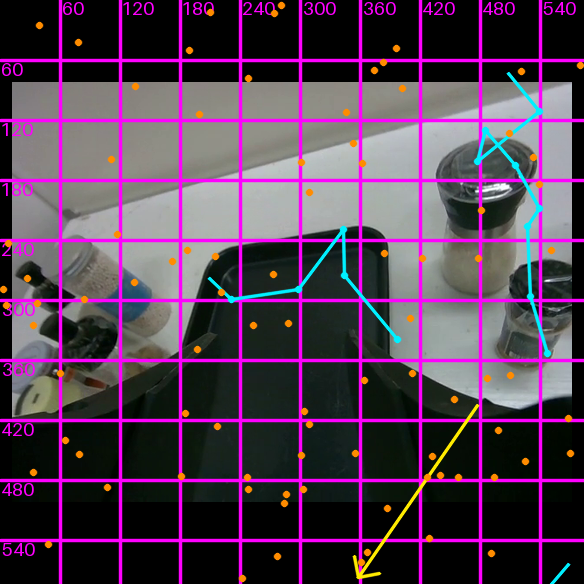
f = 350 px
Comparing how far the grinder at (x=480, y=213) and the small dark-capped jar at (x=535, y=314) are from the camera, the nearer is the small dark-capped jar.
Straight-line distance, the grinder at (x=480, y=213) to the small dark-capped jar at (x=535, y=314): 7.8 centimeters.
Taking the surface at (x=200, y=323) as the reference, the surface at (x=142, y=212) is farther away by 22.9 centimeters.
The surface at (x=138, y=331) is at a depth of 45.6 centimeters.
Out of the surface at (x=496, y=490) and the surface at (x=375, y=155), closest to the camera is the surface at (x=496, y=490).
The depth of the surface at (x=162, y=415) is 8.3 centimeters.
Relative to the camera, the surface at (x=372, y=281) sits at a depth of 38.1 centimeters.
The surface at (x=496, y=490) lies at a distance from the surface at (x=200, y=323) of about 41.0 centimeters.
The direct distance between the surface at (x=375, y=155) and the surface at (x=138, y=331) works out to 40.8 centimeters.
